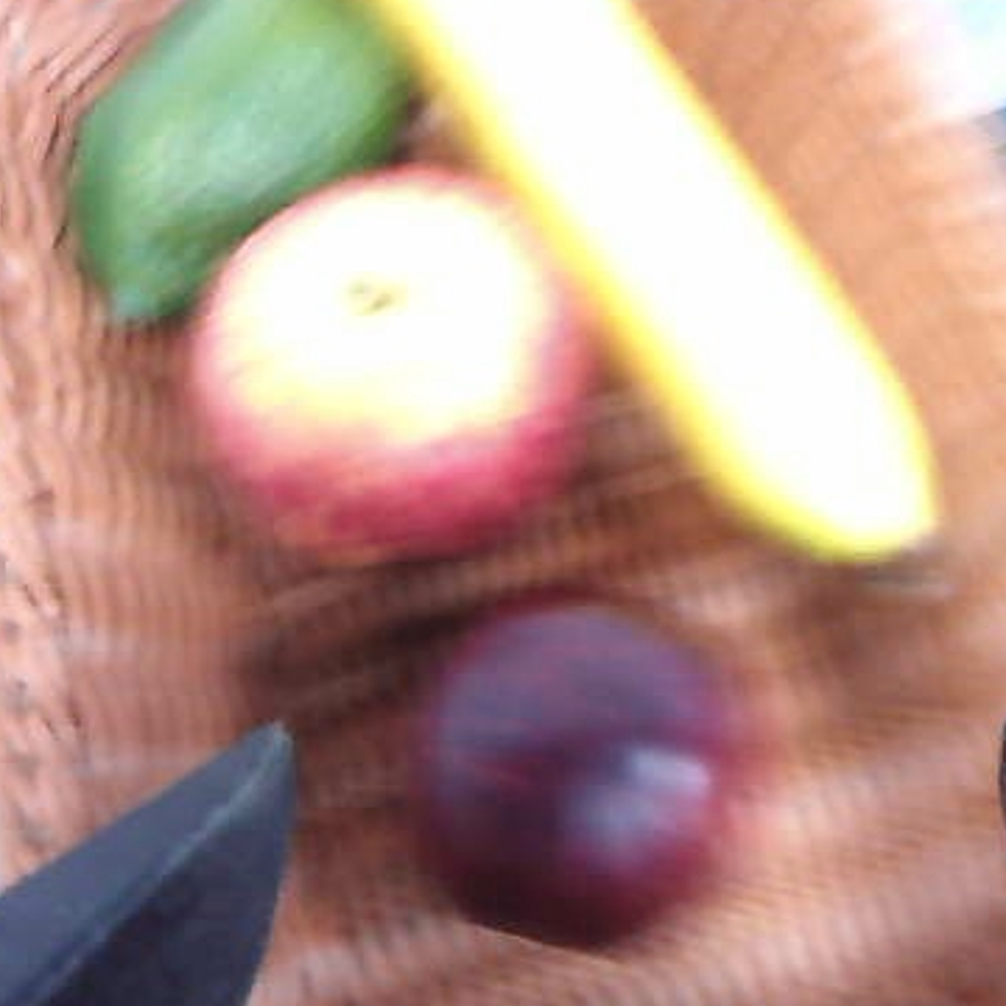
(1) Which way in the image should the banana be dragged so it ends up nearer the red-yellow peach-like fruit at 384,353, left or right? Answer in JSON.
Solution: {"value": "left"}
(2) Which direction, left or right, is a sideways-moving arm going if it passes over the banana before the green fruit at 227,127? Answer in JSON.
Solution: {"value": "left"}
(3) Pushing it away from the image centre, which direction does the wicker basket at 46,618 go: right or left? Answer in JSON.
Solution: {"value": "left"}
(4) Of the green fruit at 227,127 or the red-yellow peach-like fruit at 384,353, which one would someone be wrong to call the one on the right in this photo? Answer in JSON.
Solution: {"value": "the green fruit"}
